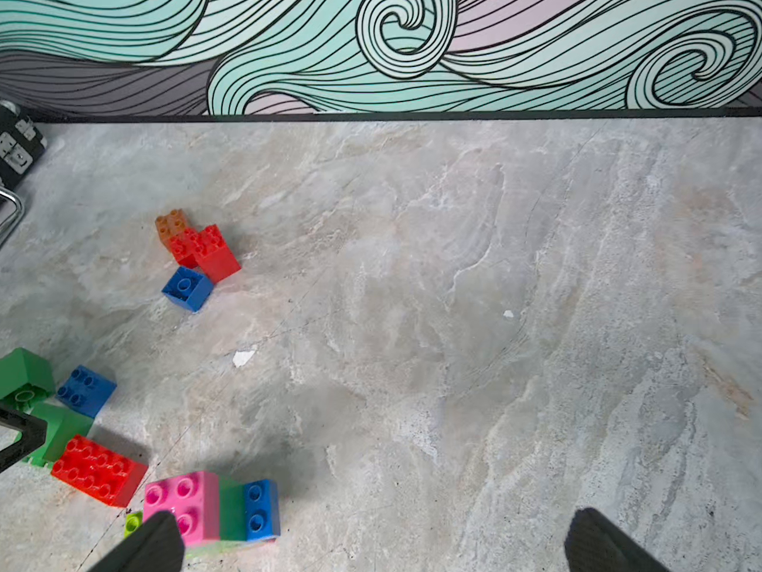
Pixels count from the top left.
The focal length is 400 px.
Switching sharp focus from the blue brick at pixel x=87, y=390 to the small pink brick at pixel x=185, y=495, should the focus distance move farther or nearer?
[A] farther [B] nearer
B
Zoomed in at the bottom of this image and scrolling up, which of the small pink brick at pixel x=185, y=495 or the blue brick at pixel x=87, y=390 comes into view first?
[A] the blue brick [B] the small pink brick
B
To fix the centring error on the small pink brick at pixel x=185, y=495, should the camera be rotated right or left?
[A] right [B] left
B
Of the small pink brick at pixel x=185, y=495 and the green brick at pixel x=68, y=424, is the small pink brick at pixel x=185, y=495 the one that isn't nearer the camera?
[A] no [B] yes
A
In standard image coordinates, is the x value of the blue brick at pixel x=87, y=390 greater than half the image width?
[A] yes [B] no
B
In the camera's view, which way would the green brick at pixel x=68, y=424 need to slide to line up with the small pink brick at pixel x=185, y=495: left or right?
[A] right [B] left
A
